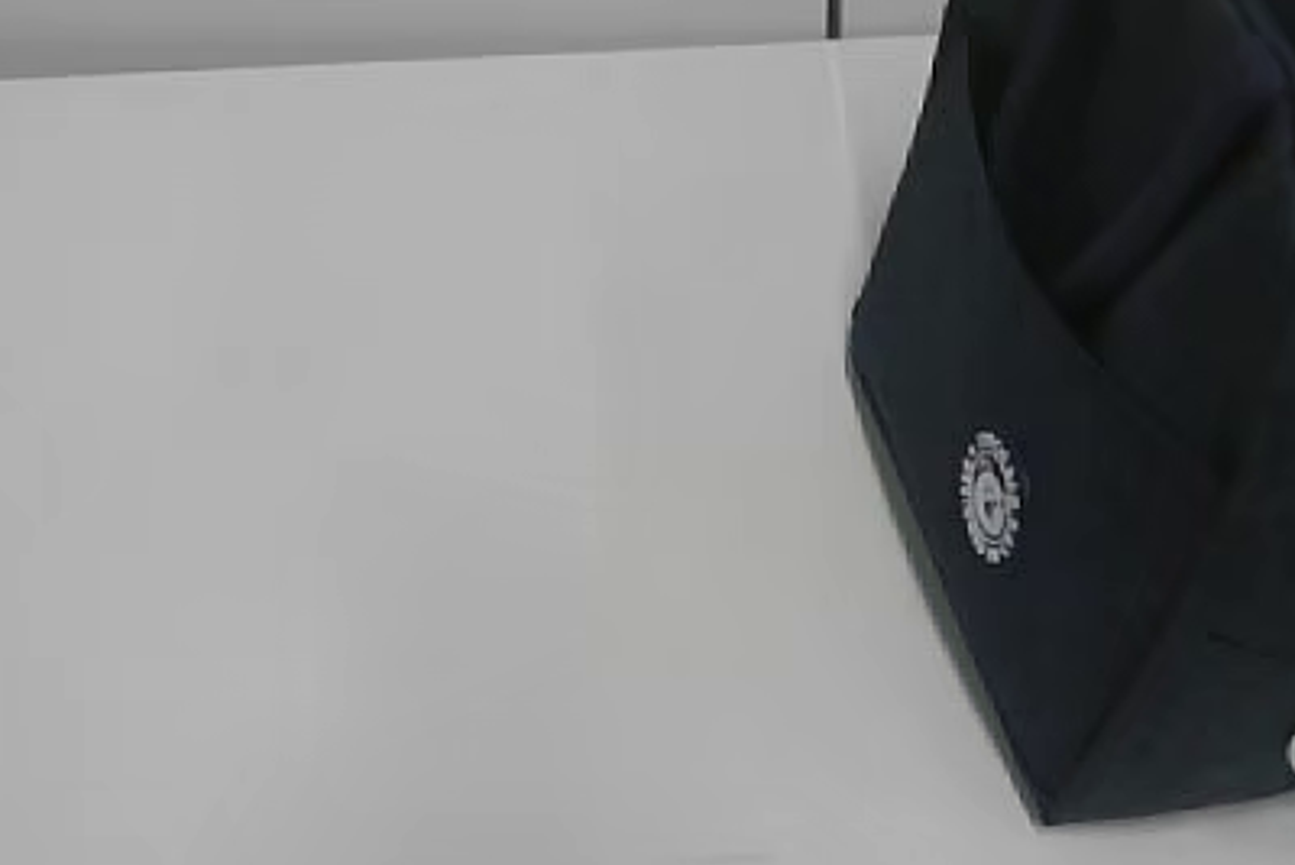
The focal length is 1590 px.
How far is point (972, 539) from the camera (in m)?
0.39
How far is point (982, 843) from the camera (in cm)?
37.5
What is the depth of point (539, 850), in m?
0.37
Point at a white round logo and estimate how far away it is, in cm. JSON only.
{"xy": [992, 490], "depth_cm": 38.0}
